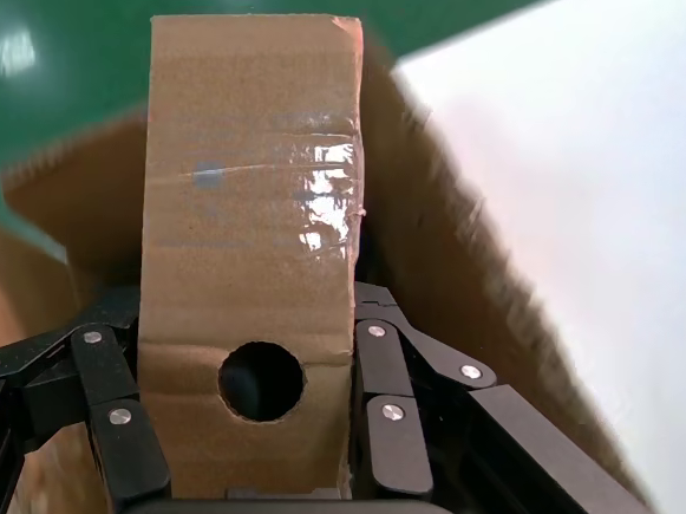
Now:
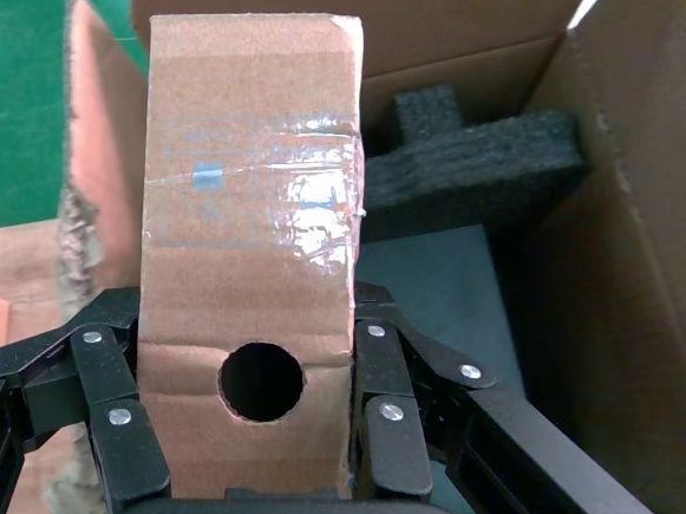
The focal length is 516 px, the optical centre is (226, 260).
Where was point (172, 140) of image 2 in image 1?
moved
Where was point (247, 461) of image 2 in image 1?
moved
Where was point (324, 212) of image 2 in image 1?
moved
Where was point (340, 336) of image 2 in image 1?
moved
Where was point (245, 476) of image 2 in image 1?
moved
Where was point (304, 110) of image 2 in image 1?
moved
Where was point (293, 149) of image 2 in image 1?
moved
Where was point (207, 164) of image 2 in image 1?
moved
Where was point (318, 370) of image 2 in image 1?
moved
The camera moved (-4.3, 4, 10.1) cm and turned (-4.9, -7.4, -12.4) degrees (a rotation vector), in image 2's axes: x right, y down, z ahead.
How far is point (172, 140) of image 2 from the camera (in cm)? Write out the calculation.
Same point in image 1: it moved, so can't triangulate
Estimated depth: about 12.4 cm
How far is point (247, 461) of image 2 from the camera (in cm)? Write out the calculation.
Same point in image 1: it moved, so can't triangulate
Estimated depth: about 11.7 cm
